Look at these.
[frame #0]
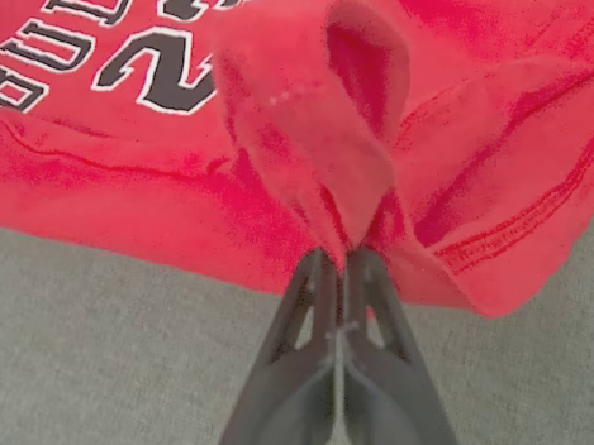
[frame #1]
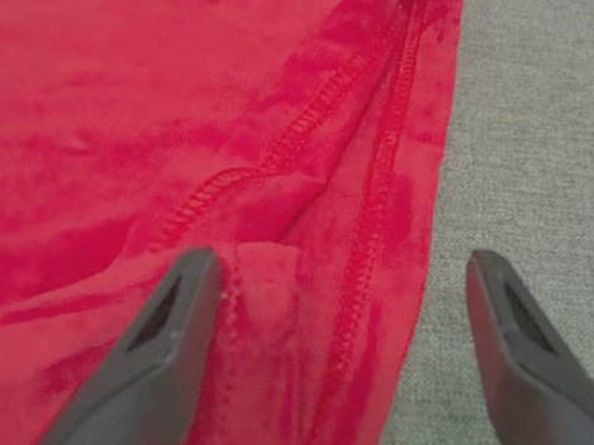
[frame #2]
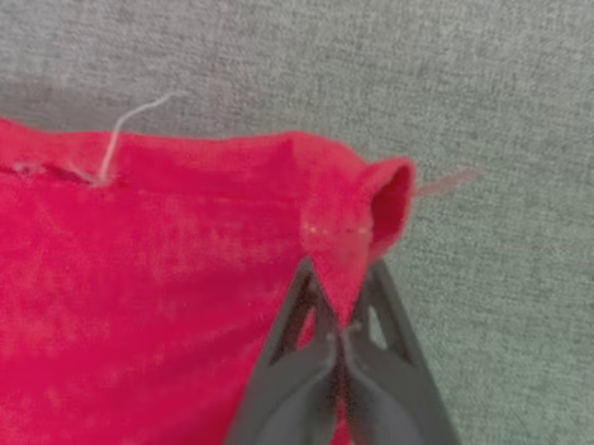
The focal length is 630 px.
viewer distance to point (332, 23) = 13 cm
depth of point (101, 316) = 13 cm
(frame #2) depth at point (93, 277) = 13 cm
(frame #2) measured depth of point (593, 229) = 13 cm
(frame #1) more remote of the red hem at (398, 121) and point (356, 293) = the red hem at (398, 121)
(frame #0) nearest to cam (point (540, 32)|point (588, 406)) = point (588, 406)
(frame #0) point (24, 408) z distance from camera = 25 cm
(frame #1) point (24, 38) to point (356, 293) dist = 12 cm
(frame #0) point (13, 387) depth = 26 cm
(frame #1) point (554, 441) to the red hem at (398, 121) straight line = 10 cm
